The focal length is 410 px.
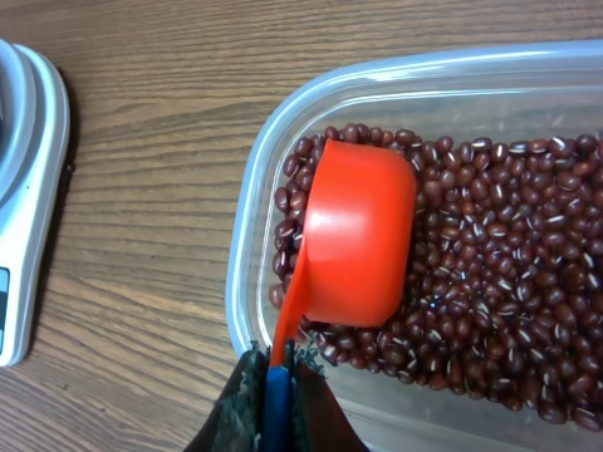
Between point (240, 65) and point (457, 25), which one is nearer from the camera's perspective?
point (457, 25)

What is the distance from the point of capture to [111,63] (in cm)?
28.4

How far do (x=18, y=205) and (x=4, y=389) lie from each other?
123 millimetres

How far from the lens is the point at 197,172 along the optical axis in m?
0.238

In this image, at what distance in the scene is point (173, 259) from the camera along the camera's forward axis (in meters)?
0.233

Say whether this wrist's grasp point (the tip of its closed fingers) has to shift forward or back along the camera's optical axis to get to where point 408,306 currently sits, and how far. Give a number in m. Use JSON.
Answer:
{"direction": "forward", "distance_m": 0.058}

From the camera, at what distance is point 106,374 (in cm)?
23.5

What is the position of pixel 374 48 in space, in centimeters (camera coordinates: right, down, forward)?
(3.8, -9.3, 21.3)

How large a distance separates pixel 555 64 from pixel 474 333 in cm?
8.9

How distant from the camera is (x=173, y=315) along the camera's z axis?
226 mm

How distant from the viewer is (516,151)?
0.473ft

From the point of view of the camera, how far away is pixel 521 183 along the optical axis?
0.478ft

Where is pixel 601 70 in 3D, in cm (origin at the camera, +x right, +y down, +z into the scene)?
(7.9, -4.1, 10.9)

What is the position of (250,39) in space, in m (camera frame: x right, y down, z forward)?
(-0.031, -0.112, 0.243)

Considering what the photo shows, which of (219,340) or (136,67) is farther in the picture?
(136,67)

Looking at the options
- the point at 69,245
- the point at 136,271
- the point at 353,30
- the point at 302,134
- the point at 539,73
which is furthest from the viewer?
the point at 69,245

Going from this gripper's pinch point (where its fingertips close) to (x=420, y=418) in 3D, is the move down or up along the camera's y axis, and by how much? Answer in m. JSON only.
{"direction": "down", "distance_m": 0.047}

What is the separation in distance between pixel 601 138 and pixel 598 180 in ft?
0.044

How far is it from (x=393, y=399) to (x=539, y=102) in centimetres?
12.8

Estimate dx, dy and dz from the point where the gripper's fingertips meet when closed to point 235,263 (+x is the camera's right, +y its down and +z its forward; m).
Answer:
(-0.018, -0.022, 0.038)

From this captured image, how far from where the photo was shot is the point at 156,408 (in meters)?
0.218

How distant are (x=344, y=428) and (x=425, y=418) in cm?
13.0

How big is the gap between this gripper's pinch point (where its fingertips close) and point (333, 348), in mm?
60

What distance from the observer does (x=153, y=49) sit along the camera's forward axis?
10.67 inches

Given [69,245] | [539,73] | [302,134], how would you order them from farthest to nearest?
1. [69,245]
2. [302,134]
3. [539,73]

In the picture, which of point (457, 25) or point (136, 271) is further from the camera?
point (136, 271)

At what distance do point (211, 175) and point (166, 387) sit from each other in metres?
0.120
